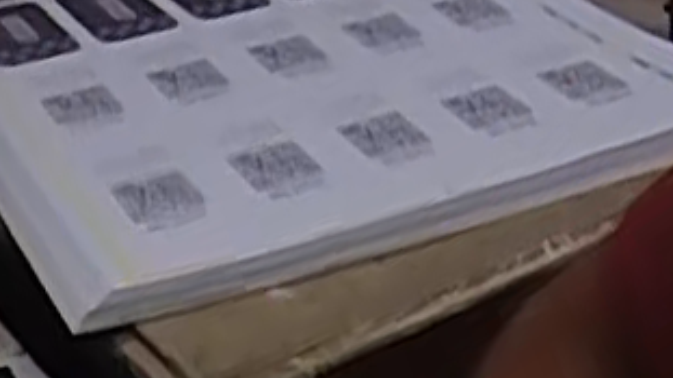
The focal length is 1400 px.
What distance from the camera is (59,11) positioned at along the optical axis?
31.15 inches

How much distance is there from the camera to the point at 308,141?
0.63 meters

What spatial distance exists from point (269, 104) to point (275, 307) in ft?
0.46

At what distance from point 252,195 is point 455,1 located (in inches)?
8.94

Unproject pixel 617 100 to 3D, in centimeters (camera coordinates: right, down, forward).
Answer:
(13.2, -4.2, 65.8)

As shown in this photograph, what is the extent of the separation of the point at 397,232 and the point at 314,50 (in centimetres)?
16.2

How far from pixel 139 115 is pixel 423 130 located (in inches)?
5.26

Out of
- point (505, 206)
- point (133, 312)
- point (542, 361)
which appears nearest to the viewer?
point (542, 361)

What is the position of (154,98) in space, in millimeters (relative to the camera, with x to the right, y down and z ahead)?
(-89, -44, 678)

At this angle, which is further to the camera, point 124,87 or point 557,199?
point 124,87

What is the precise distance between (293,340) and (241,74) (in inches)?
8.03

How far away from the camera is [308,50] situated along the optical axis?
710 mm

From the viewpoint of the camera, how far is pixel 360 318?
0.54 metres

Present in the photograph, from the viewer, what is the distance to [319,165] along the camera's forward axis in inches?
24.20

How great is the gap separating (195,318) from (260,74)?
0.19 metres

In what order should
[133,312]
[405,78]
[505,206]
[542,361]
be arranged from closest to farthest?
[542,361], [133,312], [505,206], [405,78]

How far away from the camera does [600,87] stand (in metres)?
0.67

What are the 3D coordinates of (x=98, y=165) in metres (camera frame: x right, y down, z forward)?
(-0.105, -0.010, 0.612)

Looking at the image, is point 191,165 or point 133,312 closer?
point 133,312

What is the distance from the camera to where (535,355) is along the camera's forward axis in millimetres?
433

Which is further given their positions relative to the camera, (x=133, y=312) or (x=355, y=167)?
(x=355, y=167)

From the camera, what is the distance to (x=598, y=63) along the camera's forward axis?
694 mm

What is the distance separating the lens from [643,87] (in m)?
0.67
